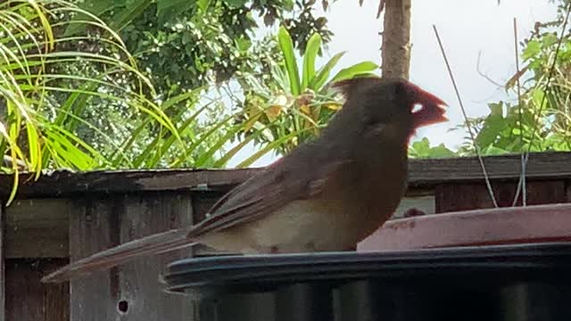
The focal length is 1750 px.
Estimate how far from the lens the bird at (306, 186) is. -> 0.864 m.
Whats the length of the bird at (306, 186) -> 0.215 m.
